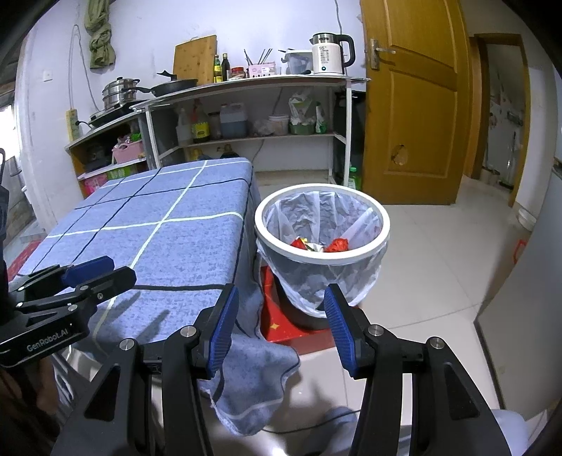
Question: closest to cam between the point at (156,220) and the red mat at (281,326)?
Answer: The point at (156,220).

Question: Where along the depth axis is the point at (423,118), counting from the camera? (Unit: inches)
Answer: 35.0 in.

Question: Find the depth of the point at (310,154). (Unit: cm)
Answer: 141.7 cm.

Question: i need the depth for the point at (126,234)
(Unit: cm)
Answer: 31.5 cm.

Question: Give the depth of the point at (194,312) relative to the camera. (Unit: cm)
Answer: 19.1 cm.

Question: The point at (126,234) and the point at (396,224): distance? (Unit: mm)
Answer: 1158 mm.

